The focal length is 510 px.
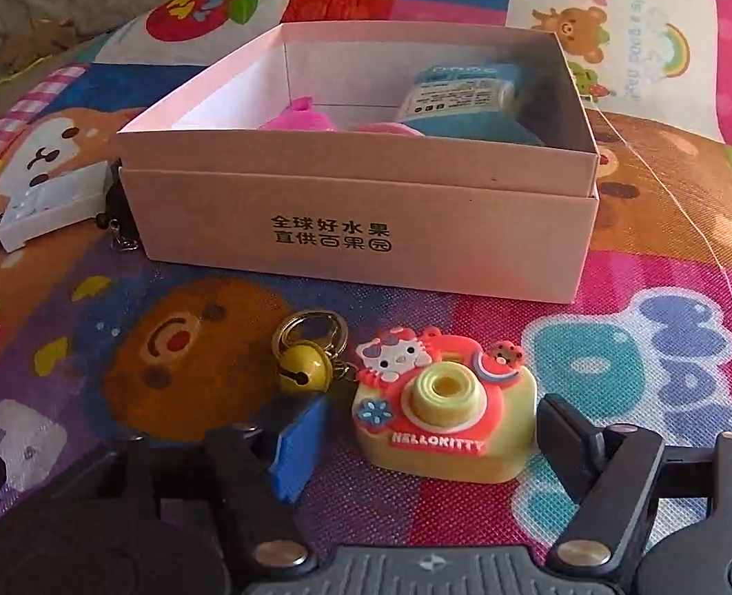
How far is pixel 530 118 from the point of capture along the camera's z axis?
10.02 inches

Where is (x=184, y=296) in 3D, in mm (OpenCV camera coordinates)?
(-82, 0, 222)

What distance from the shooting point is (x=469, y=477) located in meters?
0.136

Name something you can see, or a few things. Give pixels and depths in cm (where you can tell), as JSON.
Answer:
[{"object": "brass bell keyring", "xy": [304, 366]}, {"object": "blue packet", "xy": [467, 97], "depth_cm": 25.6}, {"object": "open pink box", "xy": [356, 221], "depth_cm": 19.6}]

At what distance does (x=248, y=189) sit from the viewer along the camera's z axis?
197 millimetres

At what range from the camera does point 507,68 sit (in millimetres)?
284

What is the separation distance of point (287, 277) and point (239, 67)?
0.507 ft

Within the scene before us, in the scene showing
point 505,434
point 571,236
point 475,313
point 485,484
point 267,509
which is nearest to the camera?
point 267,509

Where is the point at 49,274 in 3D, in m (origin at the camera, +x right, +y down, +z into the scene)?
(-0.176, -0.011, 0.244)

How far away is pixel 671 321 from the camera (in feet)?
0.611

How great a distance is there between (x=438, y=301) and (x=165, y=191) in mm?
126

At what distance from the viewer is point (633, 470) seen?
0.072 metres

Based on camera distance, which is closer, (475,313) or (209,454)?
(209,454)

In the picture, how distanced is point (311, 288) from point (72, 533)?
16.6 cm

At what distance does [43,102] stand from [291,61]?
0.863 feet

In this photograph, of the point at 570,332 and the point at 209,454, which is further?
the point at 570,332

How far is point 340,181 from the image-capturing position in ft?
0.608

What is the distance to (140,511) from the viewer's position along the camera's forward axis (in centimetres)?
6.4
